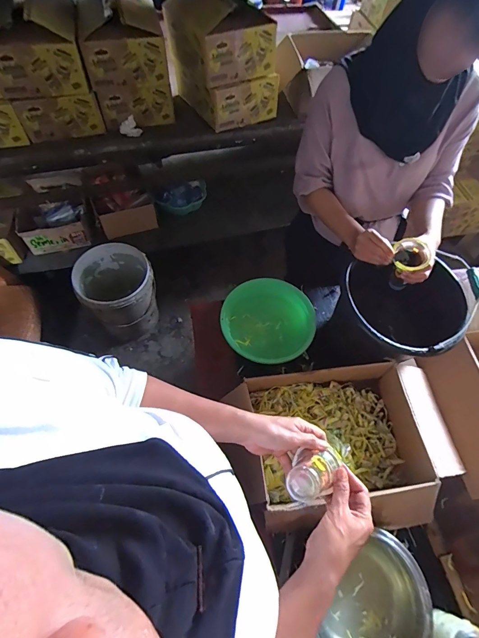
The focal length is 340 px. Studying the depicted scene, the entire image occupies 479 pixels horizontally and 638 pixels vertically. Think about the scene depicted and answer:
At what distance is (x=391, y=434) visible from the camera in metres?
0.780

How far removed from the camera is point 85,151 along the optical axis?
1.037 metres

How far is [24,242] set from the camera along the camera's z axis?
133.1cm

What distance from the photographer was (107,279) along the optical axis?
4.872 ft

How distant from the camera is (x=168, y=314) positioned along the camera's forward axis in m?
1.677

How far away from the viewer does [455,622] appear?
1.927ft

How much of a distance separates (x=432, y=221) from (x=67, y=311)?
56.53 inches

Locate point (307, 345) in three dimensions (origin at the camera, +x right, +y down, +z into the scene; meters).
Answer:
(0.164, 0.063, 0.806)

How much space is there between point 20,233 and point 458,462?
1546 millimetres

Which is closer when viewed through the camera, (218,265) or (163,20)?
(163,20)

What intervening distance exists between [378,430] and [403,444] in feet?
0.191

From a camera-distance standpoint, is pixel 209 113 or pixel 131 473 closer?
pixel 131 473

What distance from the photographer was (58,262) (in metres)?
1.400

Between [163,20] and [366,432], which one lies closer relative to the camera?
[366,432]

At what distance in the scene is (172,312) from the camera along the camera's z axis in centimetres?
168.2

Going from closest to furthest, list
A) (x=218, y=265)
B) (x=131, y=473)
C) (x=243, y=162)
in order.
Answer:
1. (x=131, y=473)
2. (x=243, y=162)
3. (x=218, y=265)

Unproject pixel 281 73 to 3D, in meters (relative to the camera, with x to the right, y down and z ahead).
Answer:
(0.153, -0.901, 1.234)

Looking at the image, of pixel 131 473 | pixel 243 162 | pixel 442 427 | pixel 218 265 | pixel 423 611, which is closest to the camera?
pixel 131 473

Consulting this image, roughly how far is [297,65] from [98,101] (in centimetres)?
72.5

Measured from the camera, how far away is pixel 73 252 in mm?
1409

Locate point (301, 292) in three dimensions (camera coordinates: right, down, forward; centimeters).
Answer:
(16.1, -6.9, 88.0)

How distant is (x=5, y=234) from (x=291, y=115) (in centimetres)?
116.0

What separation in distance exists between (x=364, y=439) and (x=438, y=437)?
148 mm
